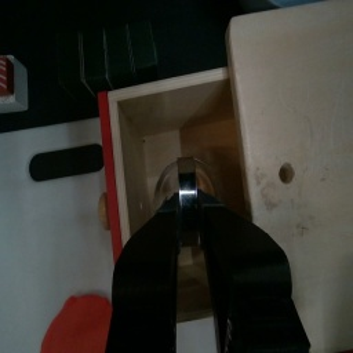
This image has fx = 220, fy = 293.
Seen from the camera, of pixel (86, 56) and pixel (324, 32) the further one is pixel (86, 56).
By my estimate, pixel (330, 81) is 11.6 cm from the camera.
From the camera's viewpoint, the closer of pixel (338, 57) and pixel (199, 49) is pixel (338, 57).
